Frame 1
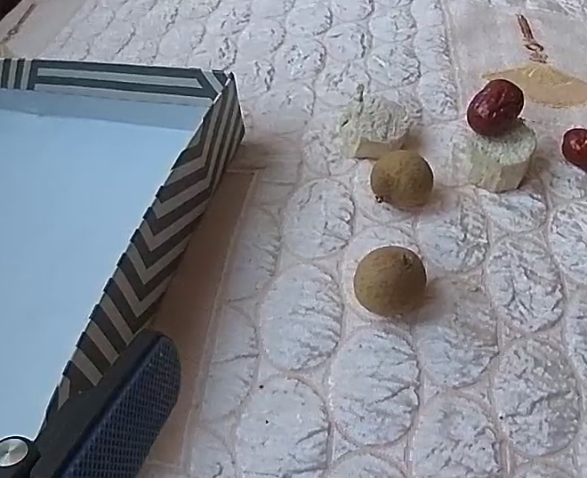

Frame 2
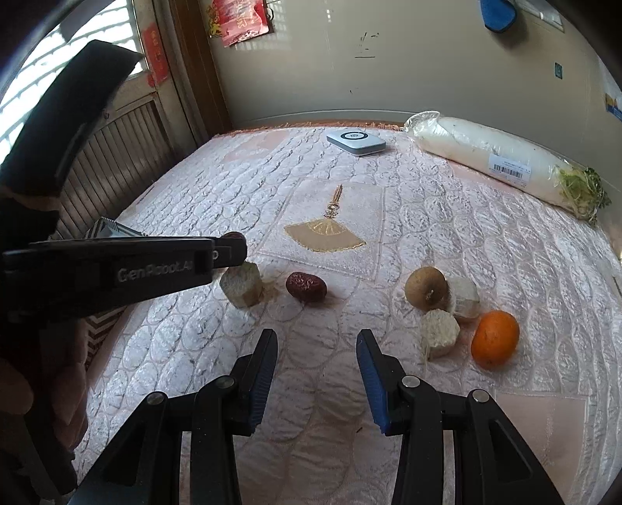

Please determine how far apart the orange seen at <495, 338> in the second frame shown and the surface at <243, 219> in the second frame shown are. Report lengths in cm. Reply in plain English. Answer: Straight-line distance, the orange seen at <495, 338> in the second frame shown to the surface at <243, 219> in the second frame shown: 24.4 centimetres.
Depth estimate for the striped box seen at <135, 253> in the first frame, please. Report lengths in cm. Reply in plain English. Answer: The striped box seen at <135, 253> in the first frame sits 17.9 centimetres from the camera.
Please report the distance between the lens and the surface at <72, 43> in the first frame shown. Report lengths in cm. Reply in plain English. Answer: Along the camera's viewing axis, the surface at <72, 43> in the first frame shown is 34.6 centimetres out.
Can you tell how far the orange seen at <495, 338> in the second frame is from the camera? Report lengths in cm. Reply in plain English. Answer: The distance between the lens and the orange seen at <495, 338> in the second frame is 9.7 centimetres.
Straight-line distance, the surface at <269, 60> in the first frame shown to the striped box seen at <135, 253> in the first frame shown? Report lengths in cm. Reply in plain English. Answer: A string stretched from the surface at <269, 60> in the first frame shown to the striped box seen at <135, 253> in the first frame shown would measure 17.1 centimetres.
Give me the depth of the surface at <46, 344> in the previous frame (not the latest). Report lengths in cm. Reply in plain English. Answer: The surface at <46, 344> in the previous frame (not the latest) appears at a camera distance of 19.5 centimetres.
